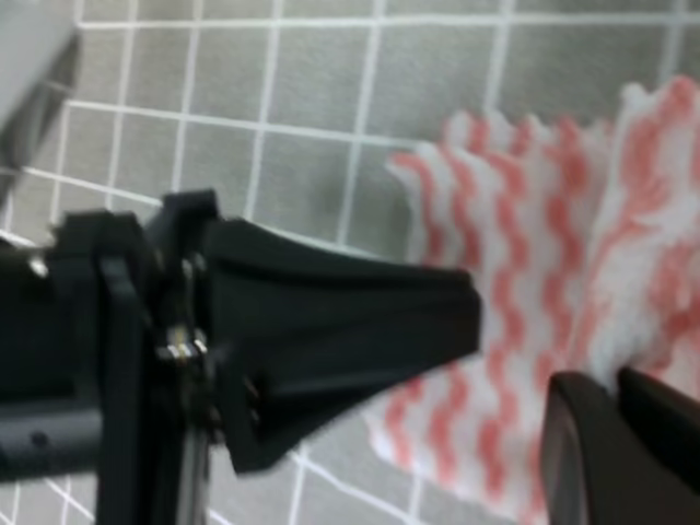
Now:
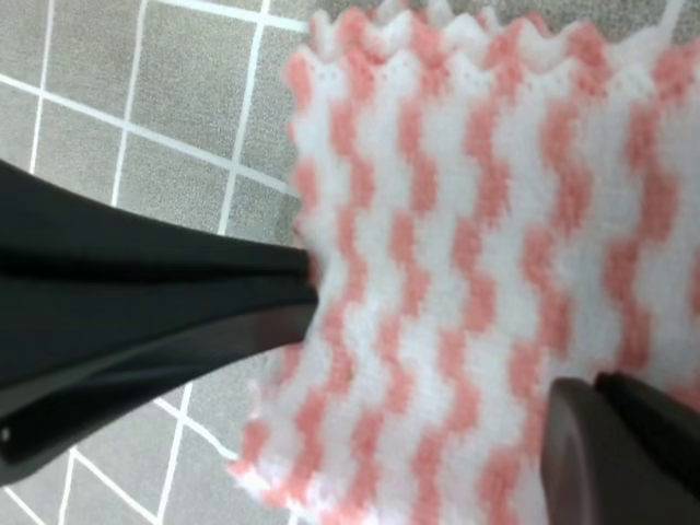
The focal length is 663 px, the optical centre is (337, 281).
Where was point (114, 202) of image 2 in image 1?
hidden
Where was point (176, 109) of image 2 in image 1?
[290, 209]
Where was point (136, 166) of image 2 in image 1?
hidden
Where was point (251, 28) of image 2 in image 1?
[349, 144]
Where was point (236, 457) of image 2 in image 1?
[356, 486]
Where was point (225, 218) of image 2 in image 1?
hidden
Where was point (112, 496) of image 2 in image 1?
out of view
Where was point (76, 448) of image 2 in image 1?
[203, 506]
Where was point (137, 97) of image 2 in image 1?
[256, 204]
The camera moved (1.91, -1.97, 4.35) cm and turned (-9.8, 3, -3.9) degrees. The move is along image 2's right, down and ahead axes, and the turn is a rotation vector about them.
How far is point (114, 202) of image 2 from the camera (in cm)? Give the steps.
Match in image 1: hidden, so can't triangulate
Estimated depth ≈ 21.1 cm
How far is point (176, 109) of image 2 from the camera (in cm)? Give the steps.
Match in image 1: (290, 209)
Lens distortion: small
With the camera's turn undone = (290, 209) rotated by (9.8, -3, 3.9) degrees = (262, 86)
Disparity in x = 262 - 176 = 86 px
Pixels from centre = 262 - 337 = -75 px
Depth = (focal length × move right - pixels from centre × move ahead) / disparity = (663 × 1.91 - (-75) × 4.35) / 86 = (1266.33 - (-326.25)) / 86 = 1592.58 / 86 = 18.5 cm
